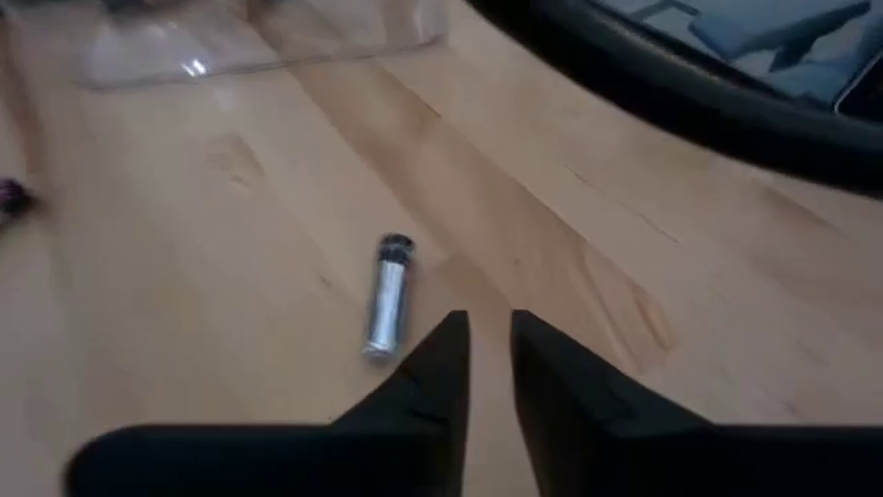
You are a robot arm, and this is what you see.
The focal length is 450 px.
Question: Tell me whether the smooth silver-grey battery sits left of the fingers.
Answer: yes

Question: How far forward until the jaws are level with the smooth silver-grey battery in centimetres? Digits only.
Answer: 5.0

